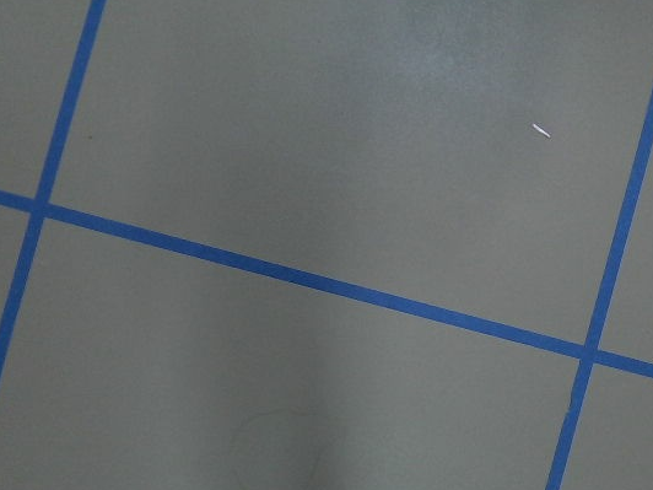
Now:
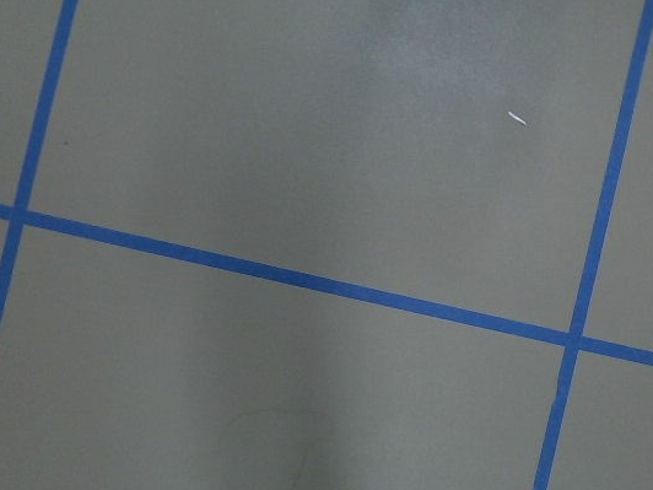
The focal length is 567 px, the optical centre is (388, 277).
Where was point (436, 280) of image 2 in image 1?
[454, 288]
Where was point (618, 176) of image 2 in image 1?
[638, 191]
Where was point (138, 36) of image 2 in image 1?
[166, 33]
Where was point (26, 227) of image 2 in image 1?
[46, 220]
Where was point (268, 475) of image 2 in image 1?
[279, 477]
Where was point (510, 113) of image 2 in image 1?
[534, 125]
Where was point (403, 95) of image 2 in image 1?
[428, 102]
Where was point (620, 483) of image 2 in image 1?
out of view
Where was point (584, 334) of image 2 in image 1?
[600, 348]
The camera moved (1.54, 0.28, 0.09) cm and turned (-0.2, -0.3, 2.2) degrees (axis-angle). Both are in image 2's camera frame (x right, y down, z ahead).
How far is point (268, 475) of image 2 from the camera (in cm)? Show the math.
Same point in image 1: (279, 477)
Lens distortion: small
With the camera's turn undone = (279, 477) rotated by (0.2, 0.3, -2.2) degrees = (290, 479)
Shift in x = 290 - 268 = 22 px
Pixels from centre = 290 - 388 = -98 px
Depth = (focal length * move right - pixels from centre * move ahead) / shift = (567 * 1.54 - (-98) * 0.09) / 22 = (873.18 - (-8.82)) / 22 = 882 / 22 = 40.1 cm
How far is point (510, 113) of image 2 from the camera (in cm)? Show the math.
Same point in image 1: (534, 125)
Lens distortion: small
With the camera's turn undone = (534, 125) rotated by (0.2, 0.3, -2.2) degrees = (531, 117)
Shift in x = 531 - 510 = 21 px
Pixels from centre = 531 - 388 = 143 px
Depth = (focal length * move right - pixels from centre * move ahead) / shift = (567 * 1.54 - 143 * 0.09) / 21 = (873.18 - 12.87) / 21 = 860.31 / 21 = 41.0 cm
